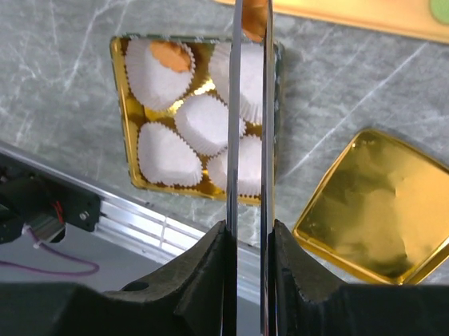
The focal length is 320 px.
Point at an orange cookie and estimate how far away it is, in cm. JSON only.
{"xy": [254, 19], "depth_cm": 14.4}
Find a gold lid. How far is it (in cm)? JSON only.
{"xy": [391, 207], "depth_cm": 37.9}
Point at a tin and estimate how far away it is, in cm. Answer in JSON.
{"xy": [120, 96], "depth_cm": 33.6}
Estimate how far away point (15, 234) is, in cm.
41.8
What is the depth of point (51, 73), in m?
0.396
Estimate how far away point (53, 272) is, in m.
0.565
